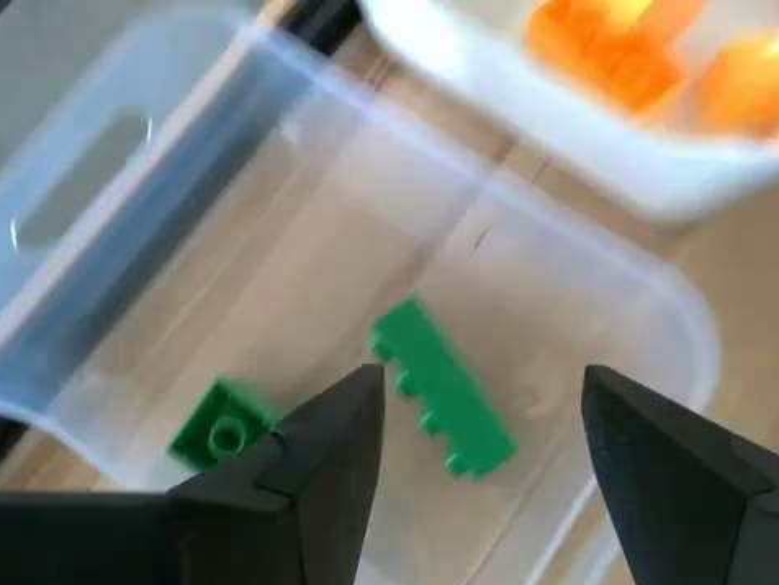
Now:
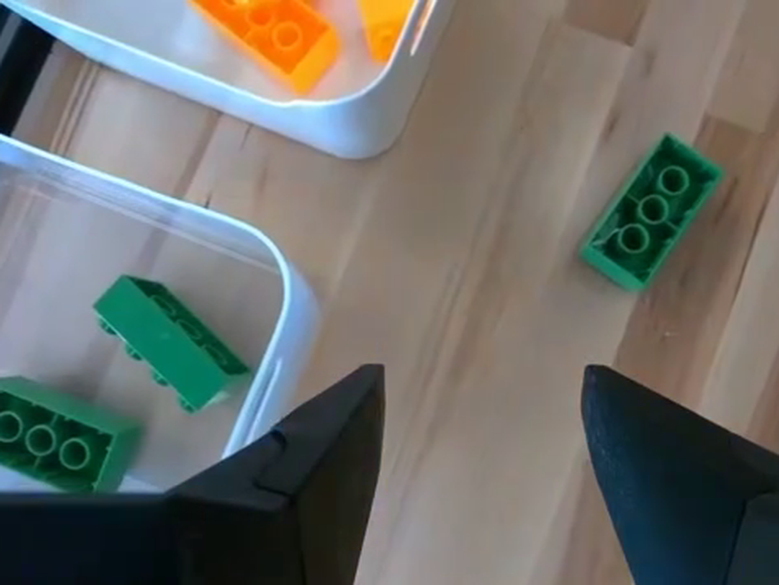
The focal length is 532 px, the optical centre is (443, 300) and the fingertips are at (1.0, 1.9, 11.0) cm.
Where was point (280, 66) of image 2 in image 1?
[631, 104]
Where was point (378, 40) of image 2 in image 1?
[740, 109]
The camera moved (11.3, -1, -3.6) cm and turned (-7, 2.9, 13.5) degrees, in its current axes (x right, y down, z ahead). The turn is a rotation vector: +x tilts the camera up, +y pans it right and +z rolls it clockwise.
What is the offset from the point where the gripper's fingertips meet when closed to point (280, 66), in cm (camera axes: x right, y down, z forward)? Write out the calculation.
Match in image 1: (631, 104)
Lens distortion: small
Corrected for the turn = (631, 104) rotated by (7, -2.9, -13.5) degrees = (551, -8)
Shift in x = 551 - 280 = 271 px
Pixels from centre = 551 - 443 = 108 px
Depth = (focal length × move right - pixels from centre × move ahead) / shift = (532 × 11.3 - 108 × (-3.6)) / 271 = (6011.6 - (-388.8)) / 271 = 6400.4 / 271 = 23.6 cm
Right of the camera = (x - centre x) × depth / focal length = (280 - 443) × 23.6 / 532 = -7.2 cm
Down from the camera = (y - centre y) × depth / focal length = (66 - 300) × 23.6 / 532 = -10.4 cm
Offset = (right, down, depth) - fingertips = (-7.2, -10.4, 23.6) - (1.0, 1.9, 11.0) = (-8.2, -12.3, 12.6) cm
Is that point where the fingertips would close? no
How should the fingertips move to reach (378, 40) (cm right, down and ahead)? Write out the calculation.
Match in image 1: (740, 109)
Lens distortion: small
Corrected for the turn = (740, 109) rotated by (7, -2.9, -13.5) degrees = (661, -27)
Shift in x = 661 - 378 = 283 px
Pixels from centre = 661 - 443 = 218 px
Depth = (focal length × move right - pixels from centre × move ahead) / shift = (532 × 11.3 - 218 × (-3.6)) / 283 = (6011.6 - (-784.8)) / 283 = 6796.4 / 283 = 24.0 cm
Right of the camera = (x - centre x) × depth / focal length = (378 - 443) × 24.0 / 532 = -2.9 cm
Down from the camera = (y - centre y) × depth / focal length = (40 - 300) × 24.0 / 532 = -11.7 cm
Offset = (right, down, depth) - fingertips = (-2.9, -11.7, 24.0) - (1.0, 1.9, 11.0) = (-3.9, -13.6, 13.0) cm
Is that point where the fingertips would close? no
